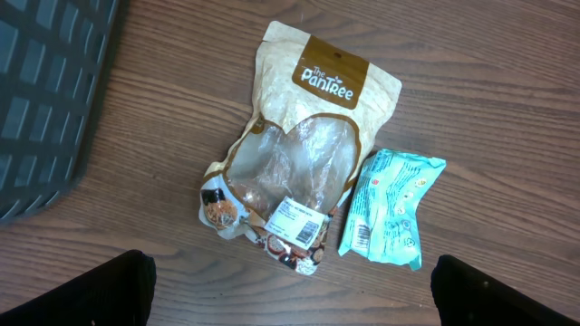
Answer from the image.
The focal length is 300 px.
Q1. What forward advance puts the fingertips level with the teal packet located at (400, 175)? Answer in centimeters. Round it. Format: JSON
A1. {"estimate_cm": 18}

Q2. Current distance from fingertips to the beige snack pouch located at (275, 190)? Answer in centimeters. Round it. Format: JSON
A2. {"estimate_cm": 18}

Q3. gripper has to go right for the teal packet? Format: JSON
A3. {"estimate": true}

